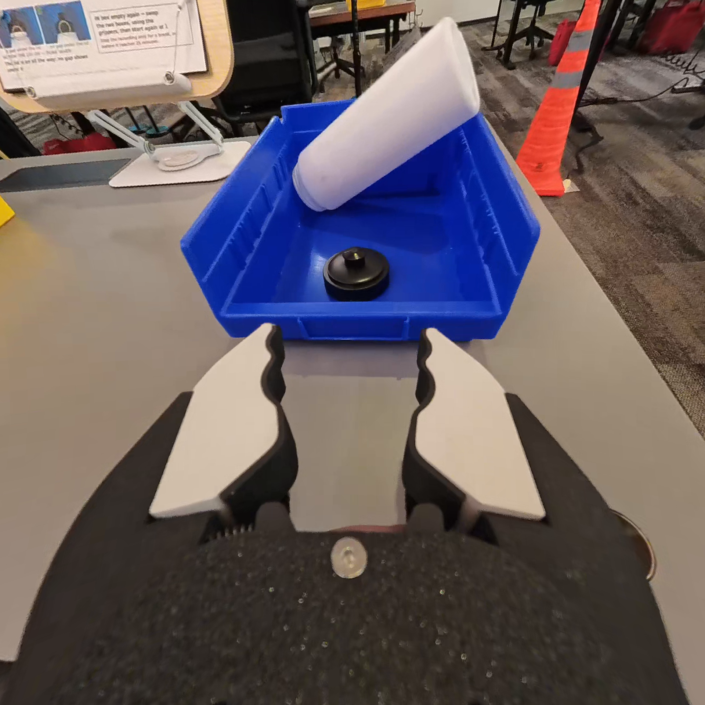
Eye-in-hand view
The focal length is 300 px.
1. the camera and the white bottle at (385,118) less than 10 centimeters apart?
no
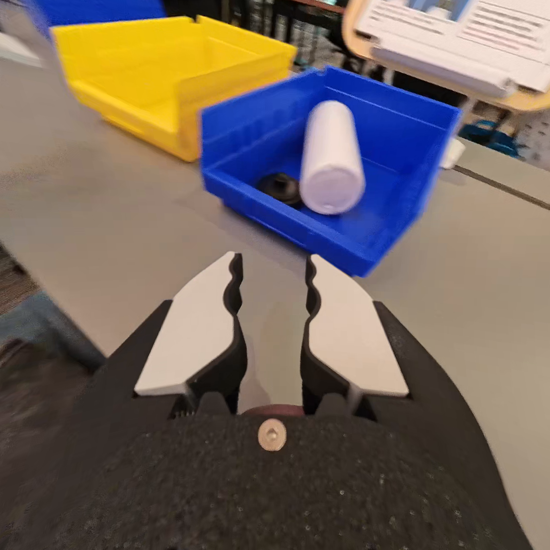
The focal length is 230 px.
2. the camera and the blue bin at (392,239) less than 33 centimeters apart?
yes
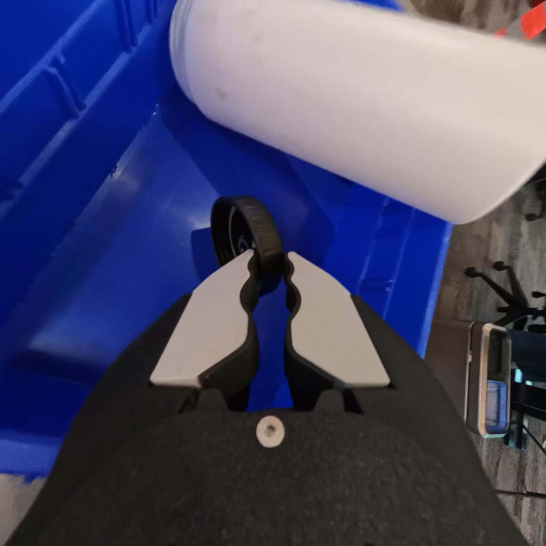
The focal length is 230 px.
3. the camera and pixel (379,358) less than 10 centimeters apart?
yes
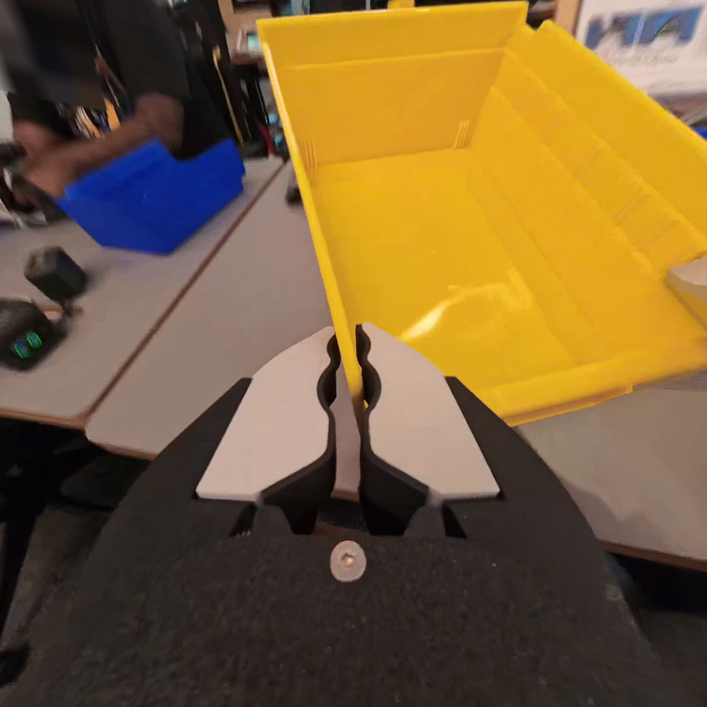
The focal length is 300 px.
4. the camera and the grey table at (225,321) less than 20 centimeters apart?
no
